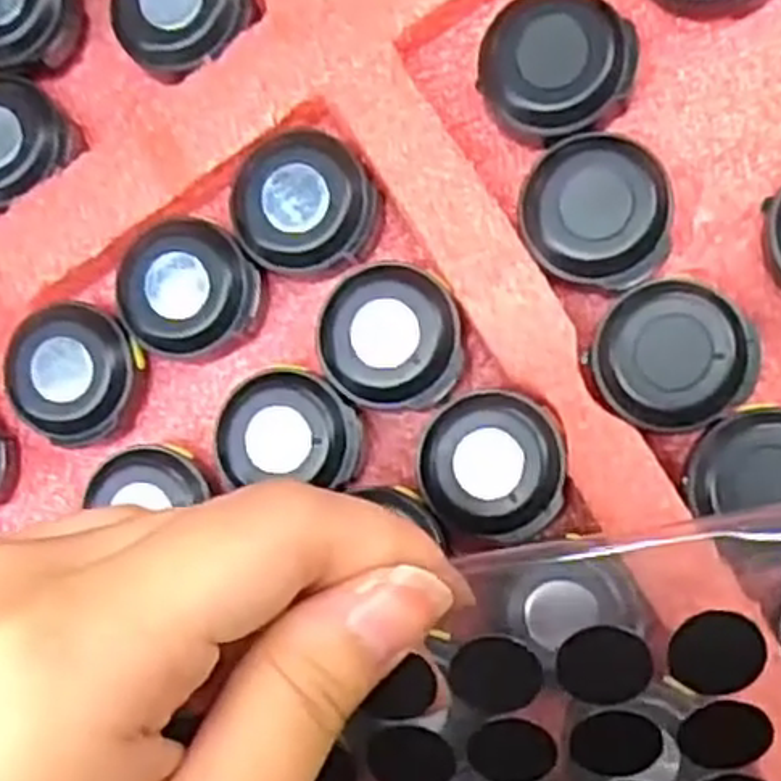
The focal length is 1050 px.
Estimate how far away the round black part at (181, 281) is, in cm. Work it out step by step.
Endpoints: (115, 290), (265, 290)
Actual size ≈ 3.2 cm
Size in the image = 265 - 115 = 150 px
Depth = focal length * actual size / size in the image = 1050 * 3.2 / 150 = 22.4 cm
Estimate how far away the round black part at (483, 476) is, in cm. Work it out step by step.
Endpoints: (498, 390), (498, 545)
Actual size ≈ 3.0 cm
Size in the image = 545 - 390 = 155 px
Depth = focal length * actual size / size in the image = 1050 * 3.0 / 155 = 20.3 cm
